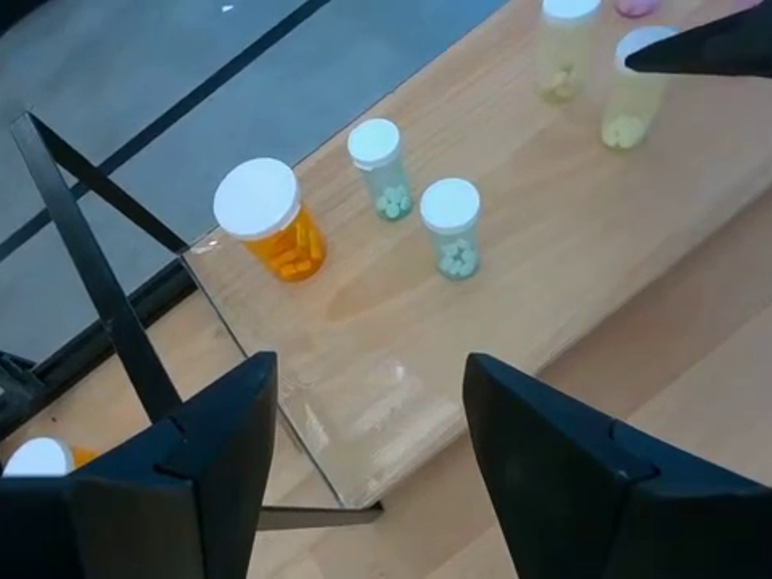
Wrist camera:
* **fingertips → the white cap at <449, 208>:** 14.3 centimetres
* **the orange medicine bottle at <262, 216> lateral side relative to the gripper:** left
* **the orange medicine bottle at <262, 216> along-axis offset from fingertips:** 15.9 centimetres
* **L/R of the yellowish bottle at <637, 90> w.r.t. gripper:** right
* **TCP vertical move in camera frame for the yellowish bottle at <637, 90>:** up
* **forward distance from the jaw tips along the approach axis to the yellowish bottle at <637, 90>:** 17.0 centimetres
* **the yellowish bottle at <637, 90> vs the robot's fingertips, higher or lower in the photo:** higher
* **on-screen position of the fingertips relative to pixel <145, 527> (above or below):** above
